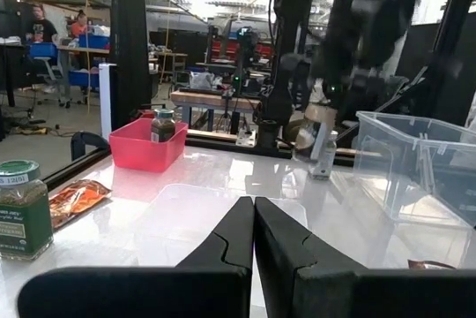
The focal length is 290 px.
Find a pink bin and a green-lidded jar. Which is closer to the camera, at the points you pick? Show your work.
Pink bin: pixel (137, 154), depth ≈ 58.2 cm
Green-lidded jar: pixel (17, 198), depth ≈ 29.8 cm
Comparison: 29.8 < 58.2
Closer: green-lidded jar
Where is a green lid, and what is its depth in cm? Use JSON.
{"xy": [12, 172], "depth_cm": 29.0}
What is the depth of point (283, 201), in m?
0.520
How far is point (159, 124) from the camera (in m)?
0.639
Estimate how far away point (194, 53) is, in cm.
421.6
